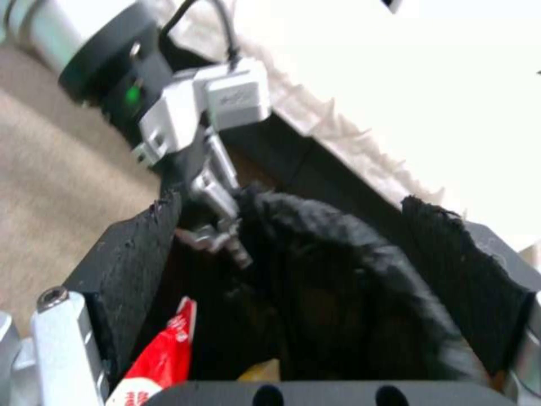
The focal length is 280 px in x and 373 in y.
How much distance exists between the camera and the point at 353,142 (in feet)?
1.973

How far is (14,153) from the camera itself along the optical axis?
0.596 metres

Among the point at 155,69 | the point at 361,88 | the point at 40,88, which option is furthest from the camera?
the point at 40,88

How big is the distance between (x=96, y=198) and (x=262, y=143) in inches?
16.27

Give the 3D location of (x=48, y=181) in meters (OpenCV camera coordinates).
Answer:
(-0.489, -0.039, 0.602)

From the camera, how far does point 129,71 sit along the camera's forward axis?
21.3cm

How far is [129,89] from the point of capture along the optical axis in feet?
0.704

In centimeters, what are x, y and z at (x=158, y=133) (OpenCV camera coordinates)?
(-8.7, -4.2, 21.4)

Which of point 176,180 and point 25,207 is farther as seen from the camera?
point 25,207

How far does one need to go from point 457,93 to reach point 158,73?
2.059ft

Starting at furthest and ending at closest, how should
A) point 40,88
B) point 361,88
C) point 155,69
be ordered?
point 40,88 > point 361,88 > point 155,69

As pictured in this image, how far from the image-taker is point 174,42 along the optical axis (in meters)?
0.516

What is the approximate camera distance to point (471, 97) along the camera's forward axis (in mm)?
613

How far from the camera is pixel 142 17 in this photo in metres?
0.212

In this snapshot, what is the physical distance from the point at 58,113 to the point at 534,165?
109.8cm

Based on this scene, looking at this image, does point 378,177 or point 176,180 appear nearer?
point 176,180

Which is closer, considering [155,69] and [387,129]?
[155,69]

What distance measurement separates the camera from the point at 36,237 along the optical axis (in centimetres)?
54.6

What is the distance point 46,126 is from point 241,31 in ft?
1.675

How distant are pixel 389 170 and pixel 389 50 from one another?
0.196 metres

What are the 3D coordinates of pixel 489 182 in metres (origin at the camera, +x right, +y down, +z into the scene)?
(0.487, -0.037, 0.604)

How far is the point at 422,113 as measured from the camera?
0.577 metres

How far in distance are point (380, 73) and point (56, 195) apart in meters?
0.713
